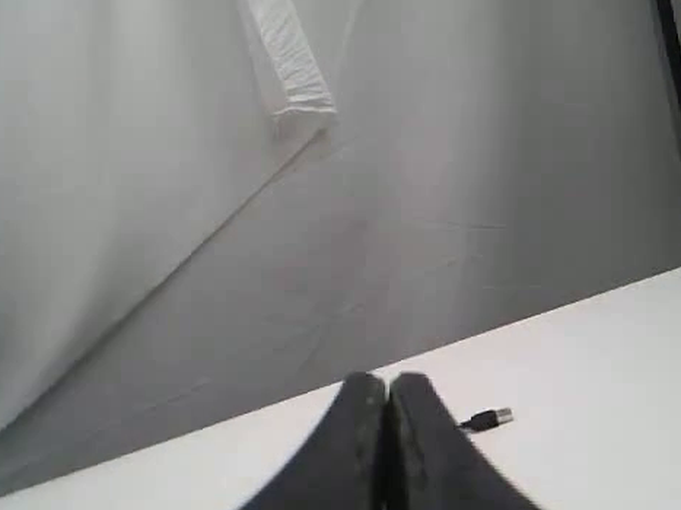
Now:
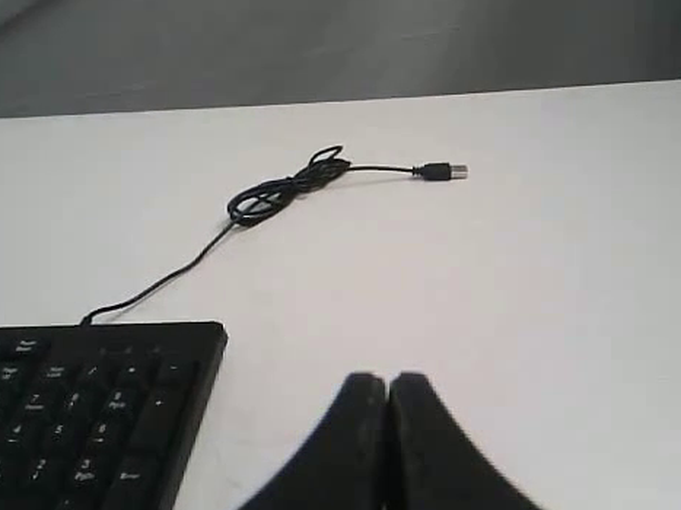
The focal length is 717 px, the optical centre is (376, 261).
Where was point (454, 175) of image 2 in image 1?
[500, 420]
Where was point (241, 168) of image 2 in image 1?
hidden
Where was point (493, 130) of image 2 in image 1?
[524, 361]
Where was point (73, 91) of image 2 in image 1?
[139, 405]
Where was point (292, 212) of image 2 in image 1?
hidden
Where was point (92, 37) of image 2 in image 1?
[149, 353]
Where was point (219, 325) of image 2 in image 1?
out of view
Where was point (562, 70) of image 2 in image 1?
[575, 266]
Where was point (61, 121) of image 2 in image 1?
[138, 455]
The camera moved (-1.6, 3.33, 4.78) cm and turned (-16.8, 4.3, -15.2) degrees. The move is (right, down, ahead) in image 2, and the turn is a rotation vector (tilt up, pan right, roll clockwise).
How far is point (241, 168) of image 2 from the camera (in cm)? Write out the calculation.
Same point in image 1: hidden, so can't triangulate
Depth by eye ≈ 54.2 cm
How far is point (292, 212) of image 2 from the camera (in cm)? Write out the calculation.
Same point in image 1: hidden, so can't triangulate
Depth by eye ≈ 48.0 cm
